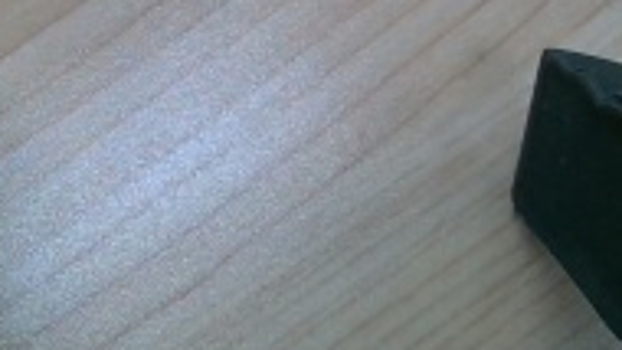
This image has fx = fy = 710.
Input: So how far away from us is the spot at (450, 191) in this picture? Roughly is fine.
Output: 109 mm
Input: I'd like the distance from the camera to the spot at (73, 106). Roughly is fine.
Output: 103 mm
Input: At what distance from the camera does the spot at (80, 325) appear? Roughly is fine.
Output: 93 mm
